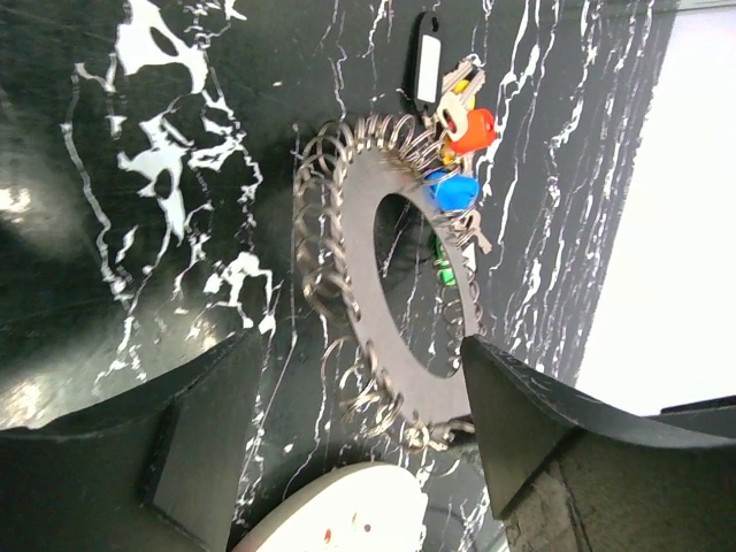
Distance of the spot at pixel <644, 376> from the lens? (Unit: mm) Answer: Maybe 642 mm.
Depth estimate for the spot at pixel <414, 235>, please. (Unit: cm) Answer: The spot at pixel <414, 235> sits about 26.0 cm away.
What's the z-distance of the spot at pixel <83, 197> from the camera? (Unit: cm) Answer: Looks like 13.1 cm.
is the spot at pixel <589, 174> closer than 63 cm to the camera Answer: Yes
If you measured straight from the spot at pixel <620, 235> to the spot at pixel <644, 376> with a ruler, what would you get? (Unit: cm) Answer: Around 21.0 cm.
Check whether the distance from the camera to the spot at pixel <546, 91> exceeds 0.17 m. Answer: Yes
